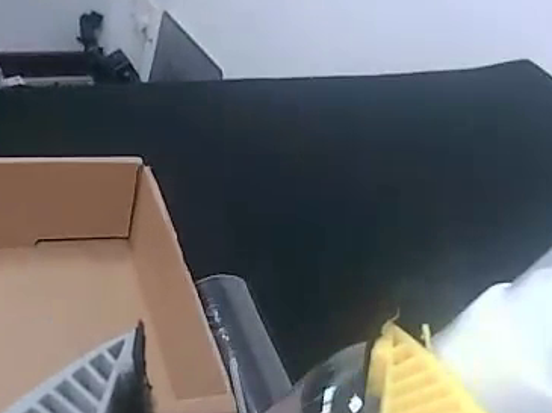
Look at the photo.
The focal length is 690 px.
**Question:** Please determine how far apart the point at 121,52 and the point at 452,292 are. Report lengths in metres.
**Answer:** About 1.47m, straight-line.

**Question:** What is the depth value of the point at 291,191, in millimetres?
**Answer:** I'd estimate 460mm.

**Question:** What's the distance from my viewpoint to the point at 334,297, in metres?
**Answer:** Depth: 0.39m.

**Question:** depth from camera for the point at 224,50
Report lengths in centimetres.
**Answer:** It's roughly 134cm from the lens.

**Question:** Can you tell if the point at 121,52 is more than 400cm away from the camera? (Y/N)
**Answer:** N

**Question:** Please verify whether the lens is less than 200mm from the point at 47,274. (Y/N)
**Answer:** N

